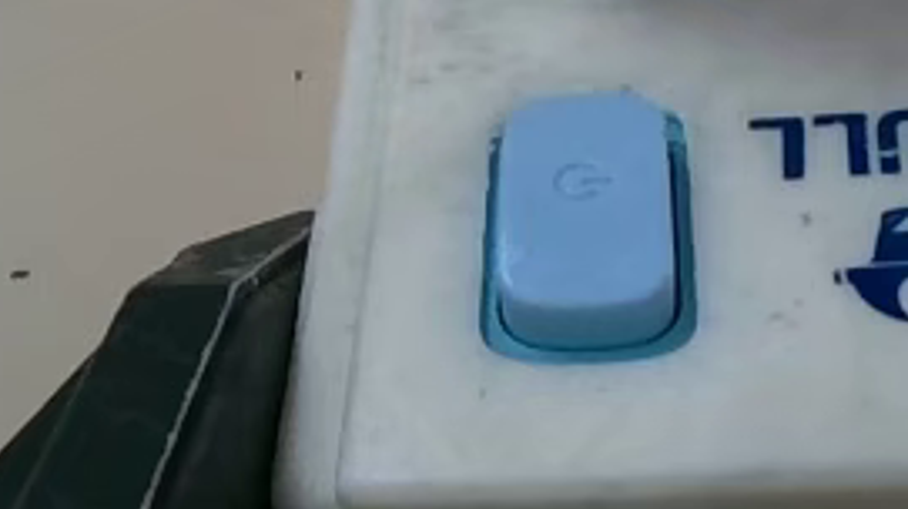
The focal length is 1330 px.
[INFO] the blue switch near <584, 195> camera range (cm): 7.9
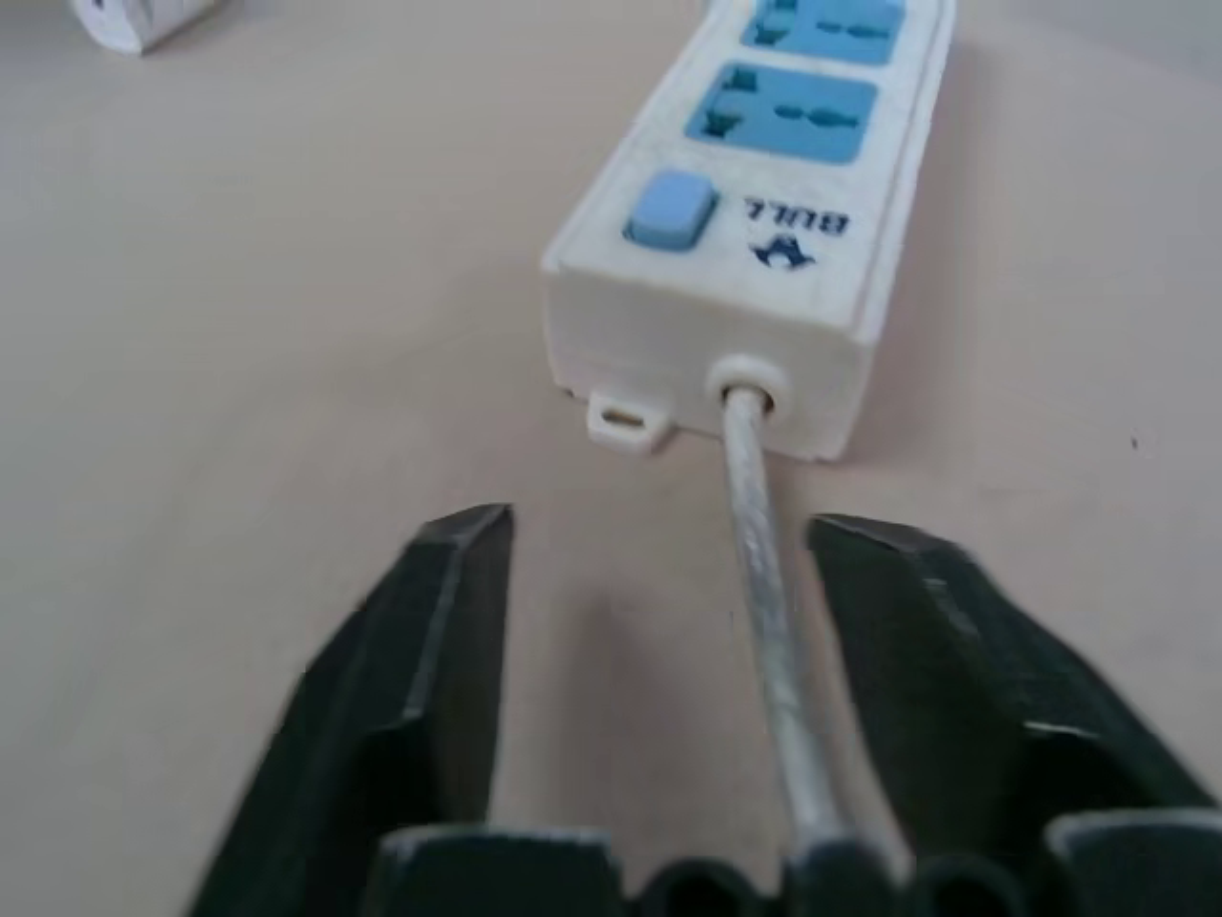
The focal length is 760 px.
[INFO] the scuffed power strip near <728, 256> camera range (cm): 12.7
